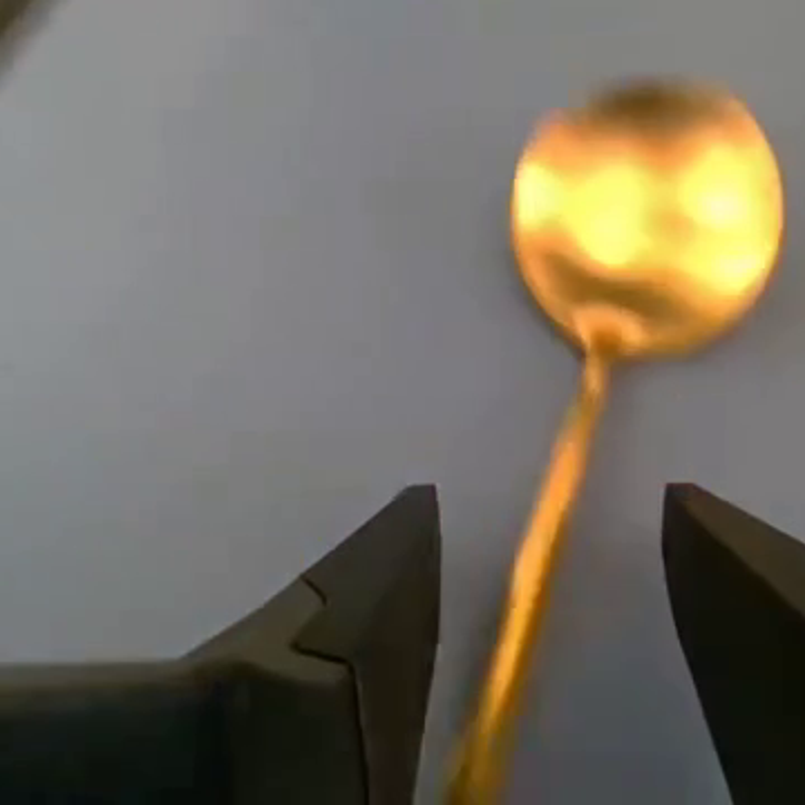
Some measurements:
Gripper needs to face the gold spoon. What's the shift across and up/down? I need it in cm. Answer in a sentence.
Slide 1.9 cm to the right and 4.7 cm up.
Which way and how far, horizontally and vertically, to line the fingers up with the slim gold handle? I need it in cm. Answer in a sentence.
The offset is 0.6 cm to the left and 1.5 cm down.
how far ahead of the gripper tips is the gold spoon along its axis
I need it in cm. Tell me briefly.
Roughly 3.6 cm.
